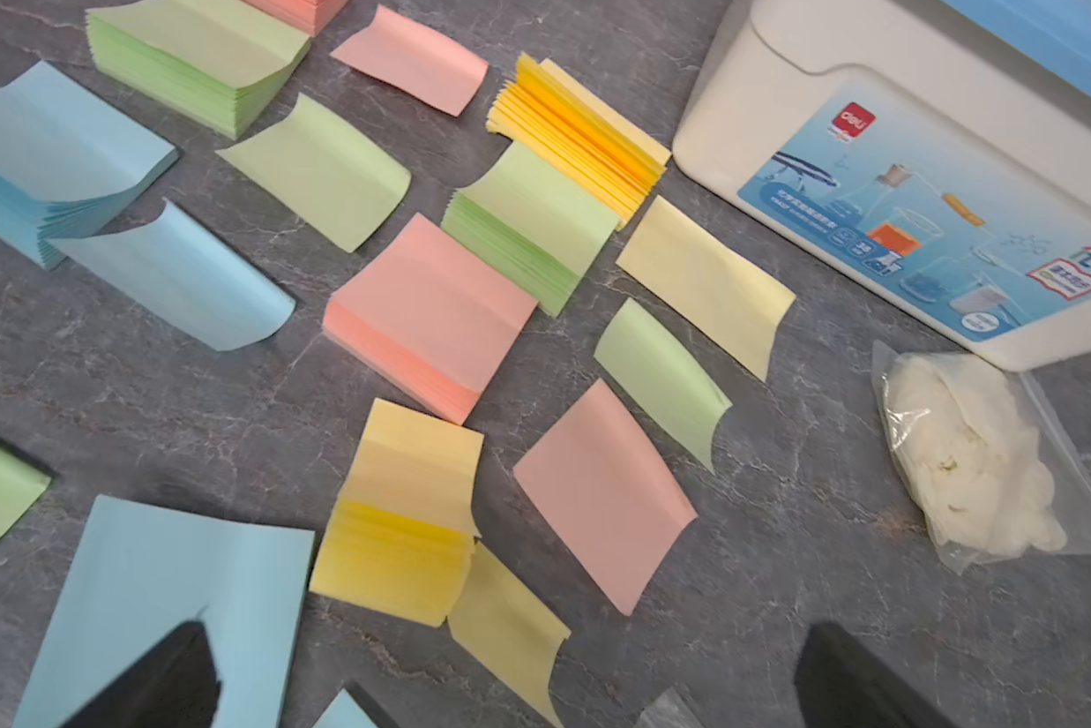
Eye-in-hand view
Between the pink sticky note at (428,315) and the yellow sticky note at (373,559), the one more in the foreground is the yellow sticky note.
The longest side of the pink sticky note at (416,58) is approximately 0.081 metres.
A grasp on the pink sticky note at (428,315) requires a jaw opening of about 0.079 metres.
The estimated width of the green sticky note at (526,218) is 0.080 metres.
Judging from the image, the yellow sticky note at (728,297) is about 0.104 metres long.
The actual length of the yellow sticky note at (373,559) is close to 0.054 metres.
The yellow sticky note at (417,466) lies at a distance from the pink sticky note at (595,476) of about 0.086 metres.
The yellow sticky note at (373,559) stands 0.050 metres high.
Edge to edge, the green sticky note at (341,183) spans 0.080 metres.
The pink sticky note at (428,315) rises 0.031 metres from the table.
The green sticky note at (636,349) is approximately 0.042 metres in width.
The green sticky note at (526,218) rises 0.032 metres from the table.
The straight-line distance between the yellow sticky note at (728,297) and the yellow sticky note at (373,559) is 0.258 metres.
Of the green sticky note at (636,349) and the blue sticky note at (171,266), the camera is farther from the green sticky note.
